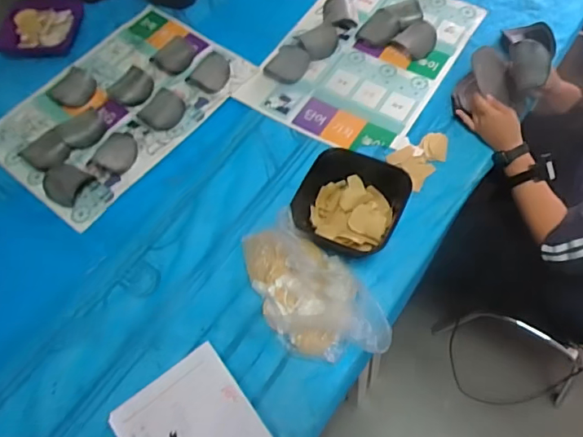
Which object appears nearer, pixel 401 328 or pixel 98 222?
pixel 98 222

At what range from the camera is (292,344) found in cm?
84.0

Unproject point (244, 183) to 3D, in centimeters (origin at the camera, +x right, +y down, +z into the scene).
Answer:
(-9.5, -7.2, 101.7)

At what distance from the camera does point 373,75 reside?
112.5 centimetres

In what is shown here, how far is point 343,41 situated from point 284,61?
0.154 meters

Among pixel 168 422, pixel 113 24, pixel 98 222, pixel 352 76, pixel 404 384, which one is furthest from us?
pixel 404 384

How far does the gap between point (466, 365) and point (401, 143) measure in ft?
2.141

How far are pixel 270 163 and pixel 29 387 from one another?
593 mm

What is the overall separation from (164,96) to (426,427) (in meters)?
1.210

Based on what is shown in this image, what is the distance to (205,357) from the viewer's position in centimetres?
85.0

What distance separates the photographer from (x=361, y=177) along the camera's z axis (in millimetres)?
933

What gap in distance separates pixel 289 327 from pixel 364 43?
27.93 inches

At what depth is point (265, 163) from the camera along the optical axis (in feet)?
3.389

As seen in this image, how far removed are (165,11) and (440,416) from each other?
1417 mm

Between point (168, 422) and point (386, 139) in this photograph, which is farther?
point (386, 139)

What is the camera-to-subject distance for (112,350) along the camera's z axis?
908 millimetres

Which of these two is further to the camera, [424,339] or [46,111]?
[424,339]

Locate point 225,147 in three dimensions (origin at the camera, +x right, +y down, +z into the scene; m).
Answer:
(-0.140, -0.151, 1.072)

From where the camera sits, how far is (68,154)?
110.1 centimetres

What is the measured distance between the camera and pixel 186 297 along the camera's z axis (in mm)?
921

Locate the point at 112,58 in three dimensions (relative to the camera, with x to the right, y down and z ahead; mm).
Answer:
(-439, -394, 1251)

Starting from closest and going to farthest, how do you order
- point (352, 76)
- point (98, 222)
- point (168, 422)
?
point (168, 422)
point (98, 222)
point (352, 76)

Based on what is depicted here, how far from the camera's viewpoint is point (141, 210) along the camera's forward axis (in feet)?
3.271
